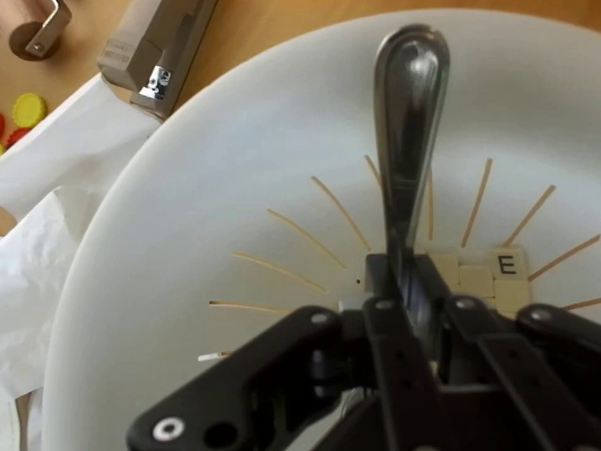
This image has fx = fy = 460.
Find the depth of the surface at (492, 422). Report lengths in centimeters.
The surface at (492, 422) sits about 8.5 cm away.
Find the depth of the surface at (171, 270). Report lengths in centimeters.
The surface at (171, 270) sits about 20.9 cm away.
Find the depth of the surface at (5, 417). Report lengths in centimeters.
The surface at (5, 417) sits about 36.7 cm away.
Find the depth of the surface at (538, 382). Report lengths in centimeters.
The surface at (538, 382) sits about 8.7 cm away.
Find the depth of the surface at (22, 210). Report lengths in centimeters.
The surface at (22, 210) sits about 42.2 cm away.
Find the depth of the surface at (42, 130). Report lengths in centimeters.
The surface at (42, 130) sits about 37.4 cm away.
